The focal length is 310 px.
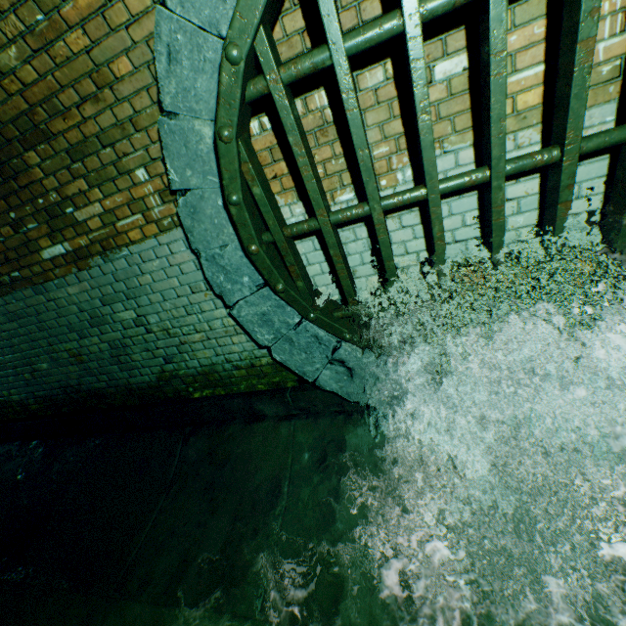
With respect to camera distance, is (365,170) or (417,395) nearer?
(365,170)

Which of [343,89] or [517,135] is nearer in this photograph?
[343,89]

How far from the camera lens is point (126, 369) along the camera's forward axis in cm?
337

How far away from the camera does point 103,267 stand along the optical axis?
2.80m

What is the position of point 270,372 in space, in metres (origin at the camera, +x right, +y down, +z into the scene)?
(-0.40, 0.56, 2.96)

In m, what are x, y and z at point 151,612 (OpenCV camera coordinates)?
(-1.17, 2.16, 2.25)

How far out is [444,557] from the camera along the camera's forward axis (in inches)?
74.5

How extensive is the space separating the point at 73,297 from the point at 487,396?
147 inches

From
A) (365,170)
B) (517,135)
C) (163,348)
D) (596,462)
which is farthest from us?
(163,348)

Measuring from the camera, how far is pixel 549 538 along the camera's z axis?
5.91 ft

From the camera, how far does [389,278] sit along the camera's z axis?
2000mm

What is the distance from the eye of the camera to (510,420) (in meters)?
2.28

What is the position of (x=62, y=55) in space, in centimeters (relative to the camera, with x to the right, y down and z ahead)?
(-152, -156, 190)

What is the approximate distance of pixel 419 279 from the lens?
7.40 feet

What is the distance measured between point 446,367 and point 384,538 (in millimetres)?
1221

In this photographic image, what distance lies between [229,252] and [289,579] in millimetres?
2204

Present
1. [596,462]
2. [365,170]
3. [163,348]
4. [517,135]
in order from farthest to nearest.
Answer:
1. [163,348]
2. [596,462]
3. [517,135]
4. [365,170]

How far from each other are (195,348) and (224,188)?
5.89ft

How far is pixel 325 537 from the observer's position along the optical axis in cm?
220

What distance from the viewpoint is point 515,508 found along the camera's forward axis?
1968 mm

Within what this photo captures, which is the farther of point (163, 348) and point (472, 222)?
point (163, 348)

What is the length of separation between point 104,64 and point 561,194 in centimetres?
270

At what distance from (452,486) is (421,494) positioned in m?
0.22
